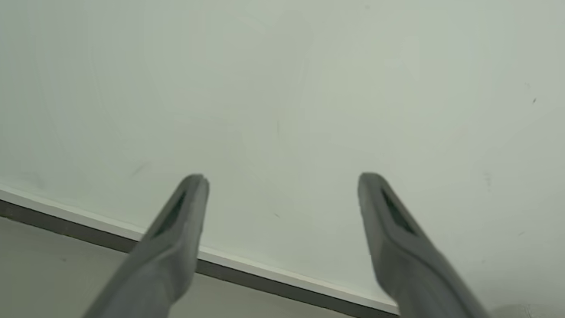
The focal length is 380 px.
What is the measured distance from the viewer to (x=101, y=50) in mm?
578

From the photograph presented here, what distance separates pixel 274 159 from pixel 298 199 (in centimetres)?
10.1

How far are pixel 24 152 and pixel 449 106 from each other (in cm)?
75.6

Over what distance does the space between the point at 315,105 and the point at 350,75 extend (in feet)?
0.247

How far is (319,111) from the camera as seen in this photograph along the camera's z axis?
648 mm

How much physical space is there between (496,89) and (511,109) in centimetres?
5.3

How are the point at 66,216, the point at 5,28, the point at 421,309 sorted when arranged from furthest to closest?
1. the point at 66,216
2. the point at 5,28
3. the point at 421,309

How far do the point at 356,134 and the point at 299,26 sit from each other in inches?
8.45

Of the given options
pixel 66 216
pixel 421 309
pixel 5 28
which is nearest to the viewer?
pixel 421 309

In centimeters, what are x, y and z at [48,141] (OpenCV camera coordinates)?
(-41.0, -3.1, 64.1)

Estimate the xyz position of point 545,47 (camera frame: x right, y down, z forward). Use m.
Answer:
(0.440, -0.186, 0.619)

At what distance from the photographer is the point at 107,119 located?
630mm

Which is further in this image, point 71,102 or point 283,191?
point 283,191

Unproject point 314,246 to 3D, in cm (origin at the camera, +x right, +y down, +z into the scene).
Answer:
(6.7, 18.2, 78.5)

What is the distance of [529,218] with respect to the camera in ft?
2.574

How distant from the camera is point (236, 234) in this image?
2.485 feet

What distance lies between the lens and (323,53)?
604 mm

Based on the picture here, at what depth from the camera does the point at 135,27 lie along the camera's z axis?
0.567 meters

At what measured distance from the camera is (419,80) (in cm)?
63.3

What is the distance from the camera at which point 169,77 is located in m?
0.606

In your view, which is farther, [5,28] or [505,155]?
[505,155]

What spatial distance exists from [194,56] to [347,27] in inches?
9.70

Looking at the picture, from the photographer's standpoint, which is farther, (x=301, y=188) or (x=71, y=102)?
(x=301, y=188)
